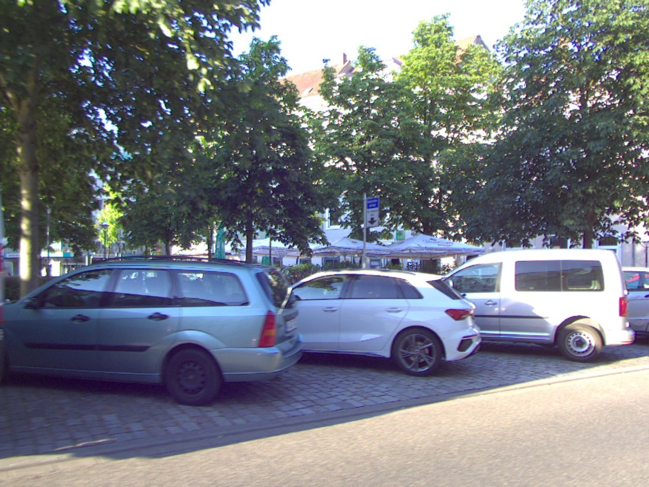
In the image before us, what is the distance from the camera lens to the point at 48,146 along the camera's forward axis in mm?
9710

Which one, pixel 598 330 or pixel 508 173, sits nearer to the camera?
pixel 598 330

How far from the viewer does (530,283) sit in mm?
10722

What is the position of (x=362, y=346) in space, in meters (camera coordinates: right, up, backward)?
(0.53, -1.41, -7.33)

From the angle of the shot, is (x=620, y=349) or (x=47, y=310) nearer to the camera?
(x=47, y=310)

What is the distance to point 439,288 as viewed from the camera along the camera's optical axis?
7.38 m

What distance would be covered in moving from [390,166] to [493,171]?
652 centimetres

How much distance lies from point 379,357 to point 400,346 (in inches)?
40.2

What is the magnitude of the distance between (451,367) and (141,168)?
237 inches

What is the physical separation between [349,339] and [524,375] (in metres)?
2.45

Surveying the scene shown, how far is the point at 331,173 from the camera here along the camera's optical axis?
2406 cm

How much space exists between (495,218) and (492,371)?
338 inches

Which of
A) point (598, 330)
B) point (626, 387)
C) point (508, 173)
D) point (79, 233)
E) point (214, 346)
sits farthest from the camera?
point (79, 233)

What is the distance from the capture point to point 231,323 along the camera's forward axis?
5167 millimetres

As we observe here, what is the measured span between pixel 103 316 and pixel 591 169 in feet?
46.6

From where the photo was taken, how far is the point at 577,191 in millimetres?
14441

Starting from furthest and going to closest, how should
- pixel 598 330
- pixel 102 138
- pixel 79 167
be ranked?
1. pixel 102 138
2. pixel 79 167
3. pixel 598 330

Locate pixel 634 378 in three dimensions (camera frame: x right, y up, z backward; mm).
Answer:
(4301, -1818, -7581)

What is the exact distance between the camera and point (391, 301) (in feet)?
24.0

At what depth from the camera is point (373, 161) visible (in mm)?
25099

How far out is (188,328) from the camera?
5.21 metres

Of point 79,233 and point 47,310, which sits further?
point 79,233

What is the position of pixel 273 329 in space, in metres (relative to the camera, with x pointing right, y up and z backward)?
(-0.53, -0.85, -5.22)
